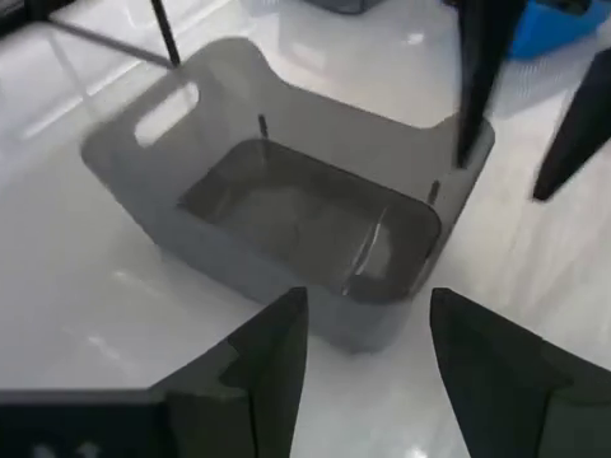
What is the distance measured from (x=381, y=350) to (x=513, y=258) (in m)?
0.117

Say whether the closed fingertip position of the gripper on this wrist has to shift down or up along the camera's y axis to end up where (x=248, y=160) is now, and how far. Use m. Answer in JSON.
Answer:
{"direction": "up", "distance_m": 0.074}

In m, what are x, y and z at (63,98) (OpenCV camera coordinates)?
(-0.232, -0.125, 0.410)

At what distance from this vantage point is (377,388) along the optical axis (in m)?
0.258

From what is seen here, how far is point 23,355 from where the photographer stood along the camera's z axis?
0.903 feet

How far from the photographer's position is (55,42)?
46.7cm

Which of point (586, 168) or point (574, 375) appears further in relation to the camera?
point (586, 168)

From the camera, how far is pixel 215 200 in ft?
1.032

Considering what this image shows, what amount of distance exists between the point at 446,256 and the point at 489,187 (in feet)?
0.255

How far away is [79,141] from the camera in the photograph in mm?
377

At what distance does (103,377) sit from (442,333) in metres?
0.243

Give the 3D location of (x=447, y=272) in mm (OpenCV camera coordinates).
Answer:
(100, 31, 285)

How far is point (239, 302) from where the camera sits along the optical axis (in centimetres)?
29.0

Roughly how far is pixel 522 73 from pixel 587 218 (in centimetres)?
18.6

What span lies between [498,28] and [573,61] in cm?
34.5

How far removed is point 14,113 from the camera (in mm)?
401

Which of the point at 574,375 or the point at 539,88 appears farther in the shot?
the point at 539,88

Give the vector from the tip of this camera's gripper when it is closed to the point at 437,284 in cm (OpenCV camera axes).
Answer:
(7.4, 1.8, 17.3)

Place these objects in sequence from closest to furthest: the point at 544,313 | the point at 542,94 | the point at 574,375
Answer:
the point at 574,375 < the point at 544,313 < the point at 542,94

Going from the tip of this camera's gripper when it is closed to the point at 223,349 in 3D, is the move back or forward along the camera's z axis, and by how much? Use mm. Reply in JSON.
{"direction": "back", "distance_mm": 36}

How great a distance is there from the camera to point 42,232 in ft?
1.075

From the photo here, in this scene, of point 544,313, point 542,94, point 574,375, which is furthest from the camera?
point 542,94

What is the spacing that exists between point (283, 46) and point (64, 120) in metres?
0.226

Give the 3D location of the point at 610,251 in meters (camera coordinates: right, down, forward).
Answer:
(0.223, 0.016, 0.284)

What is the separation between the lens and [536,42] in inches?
15.27

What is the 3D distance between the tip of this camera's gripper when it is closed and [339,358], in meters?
0.173
